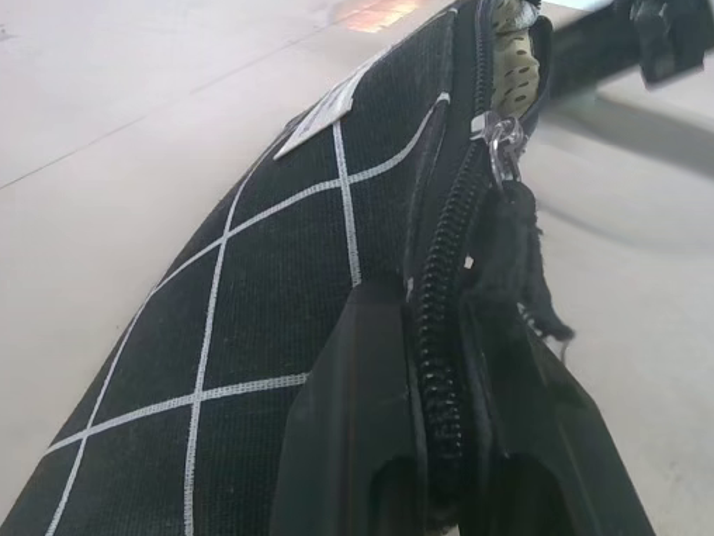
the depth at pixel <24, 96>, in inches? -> 13 inches
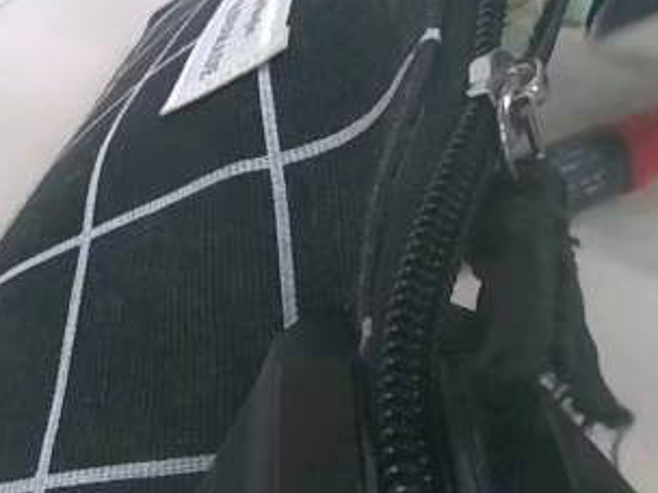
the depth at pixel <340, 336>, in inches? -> 3 inches
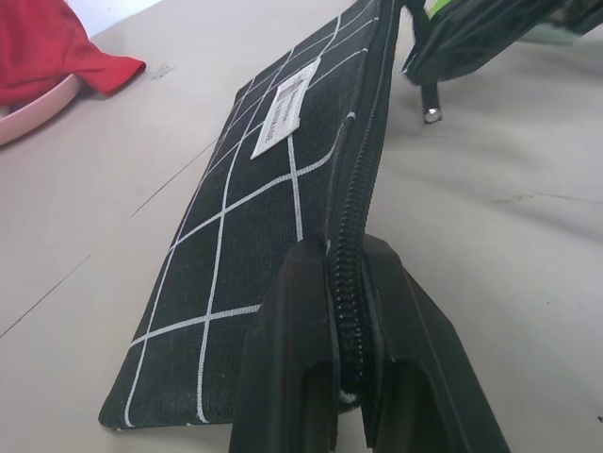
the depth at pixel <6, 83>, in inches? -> 15 inches
